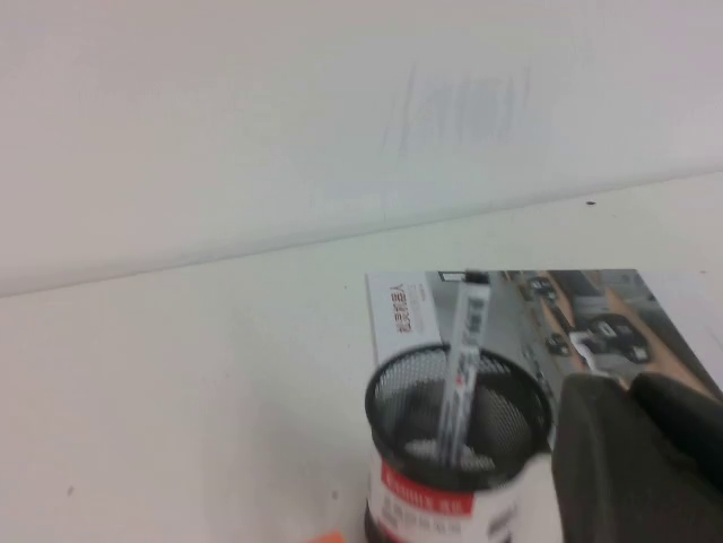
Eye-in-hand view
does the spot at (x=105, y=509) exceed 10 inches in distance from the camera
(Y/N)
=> Y
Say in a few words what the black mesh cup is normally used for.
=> Holding pens and stationery
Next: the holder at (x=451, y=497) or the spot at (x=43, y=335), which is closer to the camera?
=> the holder at (x=451, y=497)
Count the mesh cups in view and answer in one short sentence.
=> There is one mesh cup.
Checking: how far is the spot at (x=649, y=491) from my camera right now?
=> roughly 3.2 inches
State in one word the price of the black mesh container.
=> Unknown
